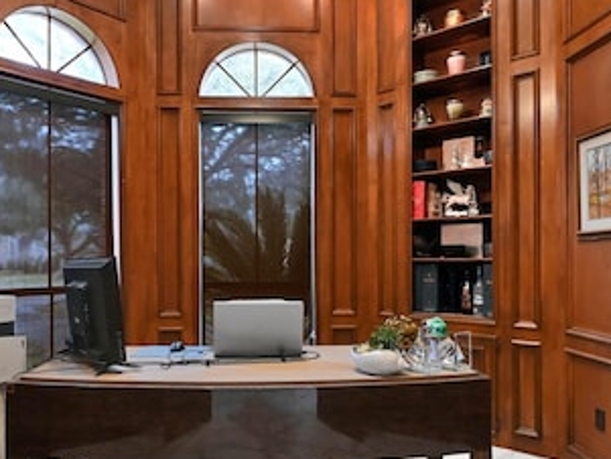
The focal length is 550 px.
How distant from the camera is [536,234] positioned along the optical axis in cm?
355

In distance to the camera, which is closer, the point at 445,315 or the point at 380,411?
the point at 380,411

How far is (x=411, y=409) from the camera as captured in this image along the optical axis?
6.93 ft

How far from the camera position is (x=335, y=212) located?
4305mm

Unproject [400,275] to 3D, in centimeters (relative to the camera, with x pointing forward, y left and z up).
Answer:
(408, -69, -35)

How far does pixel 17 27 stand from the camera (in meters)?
3.51

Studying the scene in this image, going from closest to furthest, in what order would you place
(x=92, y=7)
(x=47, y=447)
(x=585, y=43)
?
1. (x=47, y=447)
2. (x=585, y=43)
3. (x=92, y=7)

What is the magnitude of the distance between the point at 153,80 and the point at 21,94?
3.16ft

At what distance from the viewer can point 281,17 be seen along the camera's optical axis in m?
4.34

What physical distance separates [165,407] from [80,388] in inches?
13.5

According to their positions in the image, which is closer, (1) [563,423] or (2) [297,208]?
(1) [563,423]

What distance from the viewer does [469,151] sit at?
396cm

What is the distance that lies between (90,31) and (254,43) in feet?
4.02

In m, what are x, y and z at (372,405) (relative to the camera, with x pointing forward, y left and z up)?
(2.08, -0.25, -0.68)

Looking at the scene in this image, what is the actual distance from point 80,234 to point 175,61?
1.50 m

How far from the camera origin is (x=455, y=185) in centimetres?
407

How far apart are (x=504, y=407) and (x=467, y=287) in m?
0.84

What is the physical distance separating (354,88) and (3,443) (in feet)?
11.1

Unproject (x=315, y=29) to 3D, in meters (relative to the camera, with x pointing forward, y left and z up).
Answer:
(4.37, -0.06, 1.54)

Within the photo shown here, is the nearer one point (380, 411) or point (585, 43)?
point (380, 411)

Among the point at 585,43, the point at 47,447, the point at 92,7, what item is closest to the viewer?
the point at 47,447

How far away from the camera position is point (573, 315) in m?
3.32

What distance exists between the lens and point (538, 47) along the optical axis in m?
3.61
